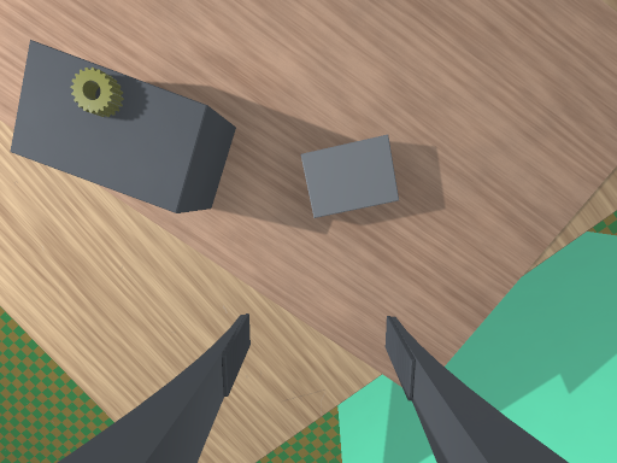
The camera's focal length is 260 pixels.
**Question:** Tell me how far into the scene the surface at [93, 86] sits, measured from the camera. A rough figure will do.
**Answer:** 184 mm

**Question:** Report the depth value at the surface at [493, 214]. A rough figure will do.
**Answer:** 250 mm

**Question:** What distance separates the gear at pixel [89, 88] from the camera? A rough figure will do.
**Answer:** 183 mm

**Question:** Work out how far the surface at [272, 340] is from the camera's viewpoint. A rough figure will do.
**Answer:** 282 mm

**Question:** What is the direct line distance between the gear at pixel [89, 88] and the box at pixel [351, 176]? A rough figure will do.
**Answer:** 200 mm

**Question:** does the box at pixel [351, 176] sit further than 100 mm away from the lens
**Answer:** yes

